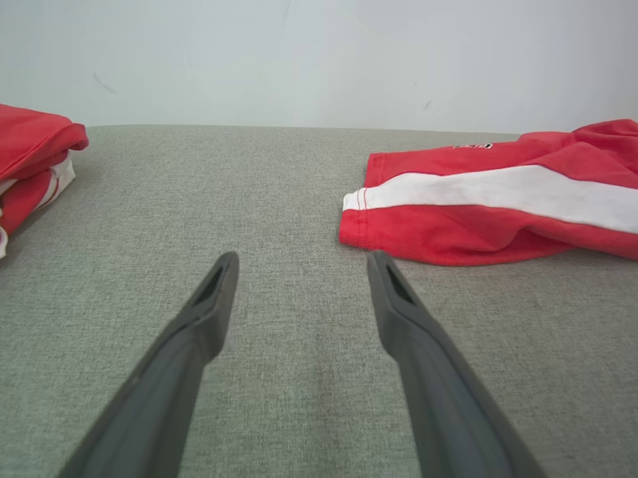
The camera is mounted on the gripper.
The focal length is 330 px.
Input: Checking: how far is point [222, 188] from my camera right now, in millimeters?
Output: 267 mm, roughly.
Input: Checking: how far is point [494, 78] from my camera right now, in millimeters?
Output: 599 mm, roughly.
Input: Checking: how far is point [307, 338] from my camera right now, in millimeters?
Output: 169 mm, roughly.
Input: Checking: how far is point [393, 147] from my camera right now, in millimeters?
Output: 368 mm, roughly.
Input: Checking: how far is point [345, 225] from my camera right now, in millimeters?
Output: 218 mm, roughly.
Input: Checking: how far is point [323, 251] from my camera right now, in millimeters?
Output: 215 mm, roughly.
